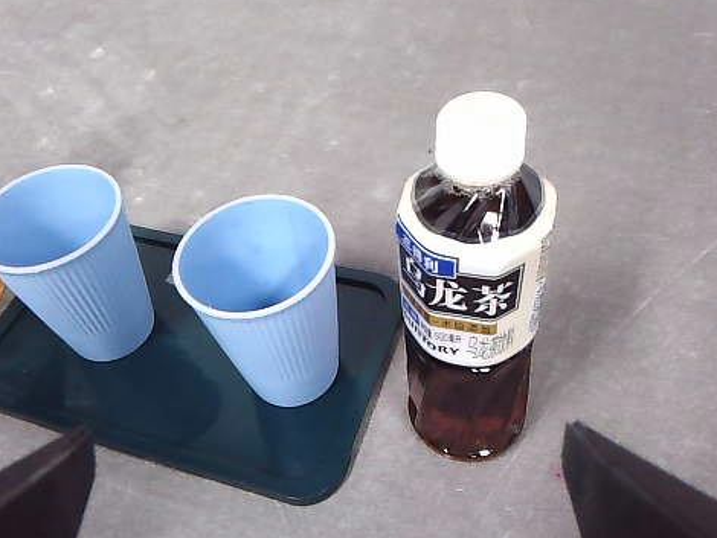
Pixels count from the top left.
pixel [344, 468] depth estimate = 37.3 centimetres.
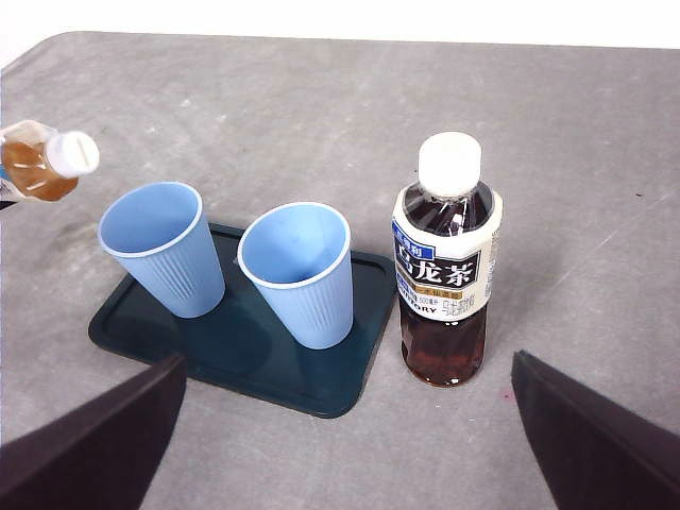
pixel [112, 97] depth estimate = 72.2 centimetres.
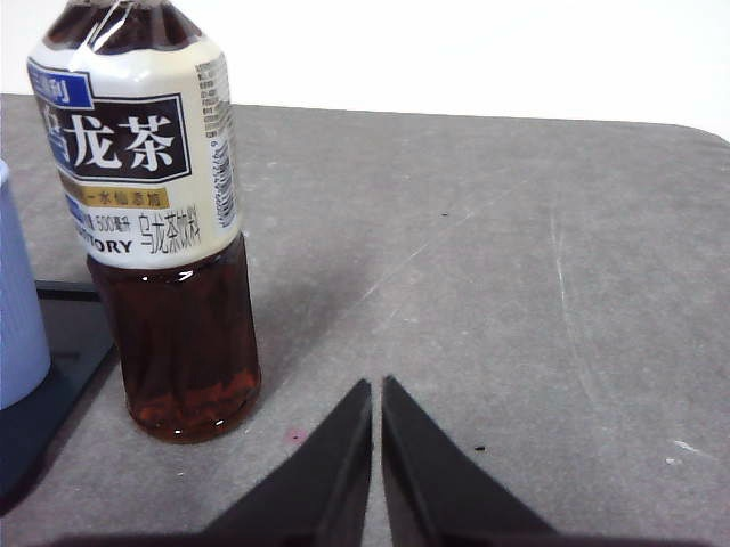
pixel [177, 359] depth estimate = 21.7 centimetres.
